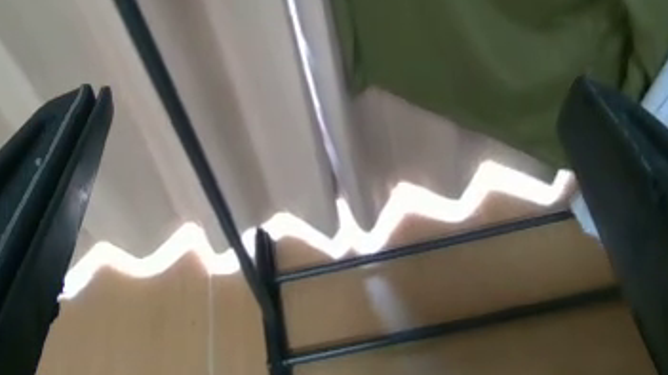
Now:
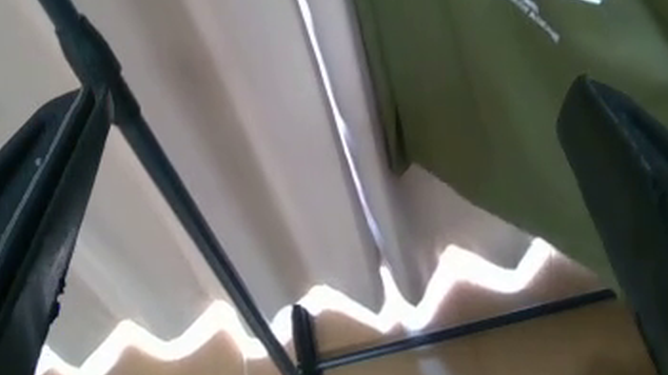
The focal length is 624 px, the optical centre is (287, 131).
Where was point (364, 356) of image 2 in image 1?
[318, 272]
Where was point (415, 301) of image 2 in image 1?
[368, 228]
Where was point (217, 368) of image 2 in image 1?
[185, 283]
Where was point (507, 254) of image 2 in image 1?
[452, 184]
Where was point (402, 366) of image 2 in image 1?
[351, 281]
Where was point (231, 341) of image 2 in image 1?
[198, 260]
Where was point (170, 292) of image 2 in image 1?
[145, 211]
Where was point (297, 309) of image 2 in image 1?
[260, 232]
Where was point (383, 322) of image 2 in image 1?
[337, 247]
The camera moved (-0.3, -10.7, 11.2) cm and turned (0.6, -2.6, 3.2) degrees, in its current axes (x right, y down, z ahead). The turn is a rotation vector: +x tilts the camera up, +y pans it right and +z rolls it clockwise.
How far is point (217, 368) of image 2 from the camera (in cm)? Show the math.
In image 1: (185, 283)
Lens distortion: small
With the camera's turn undone = (185, 283) rotated by (-0.6, 2.6, -3.2) degrees = (222, 294)
Shift in y = 294 - 368 = -74 px
Pixels from centre = 294 - 131 = 163 px
Depth = (focal length * move down - pixels from centre * move ahead) / shift = (624 * (-10.7) - 163 * 11.2) / (-74) = (-6676.8 - 1825.6) / (-74) = -8502.4 / (-74) = 114.9 cm
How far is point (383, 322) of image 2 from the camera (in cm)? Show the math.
In image 1: (337, 247)
Lens distortion: small
With the camera's turn undone = (337, 247) rotated by (-0.6, 2.6, -3.2) degrees = (372, 251)
Shift in y = 251 - 322 = -71 px
Pixels from centre = 251 - 131 = 120 px
Depth = (focal length * move down - pixels from centre * move ahead) / shift = (624 * (-10.7) - 120 * 11.2) / (-71) = (-6676.8 - 1344) / (-71) = -8020.8 / (-71) = 113.0 cm
